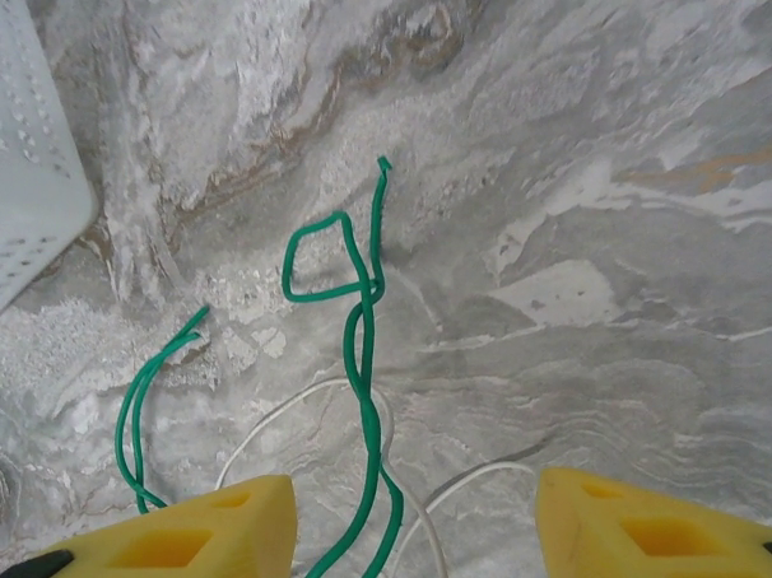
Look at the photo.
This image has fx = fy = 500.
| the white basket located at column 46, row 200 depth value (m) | 0.210 |
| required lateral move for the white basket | left |
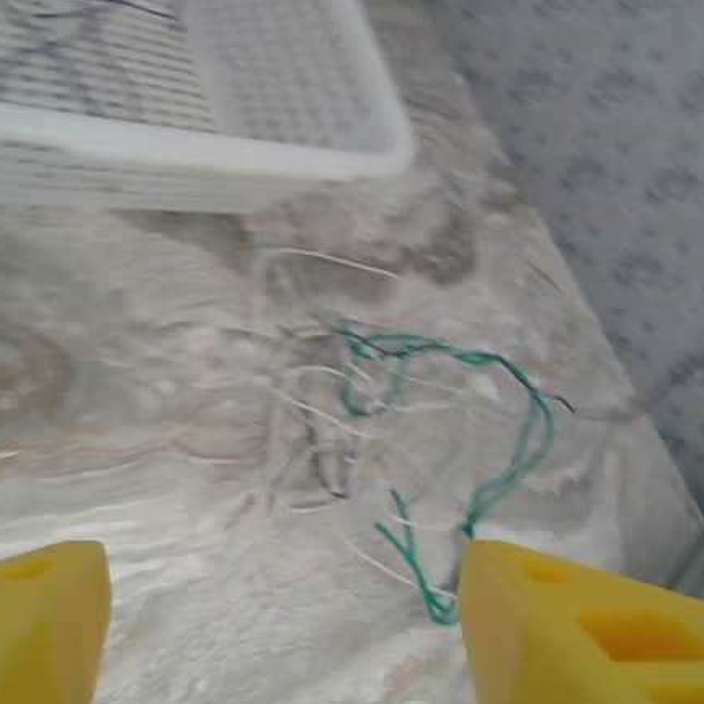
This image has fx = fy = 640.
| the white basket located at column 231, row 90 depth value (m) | 0.417 |
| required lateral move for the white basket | left |
